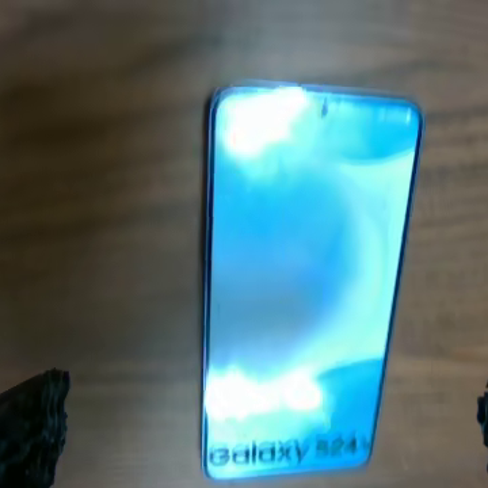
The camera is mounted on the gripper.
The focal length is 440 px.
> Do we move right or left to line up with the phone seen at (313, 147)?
Right
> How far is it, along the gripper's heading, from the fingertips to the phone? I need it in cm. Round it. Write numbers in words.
Eight centimetres
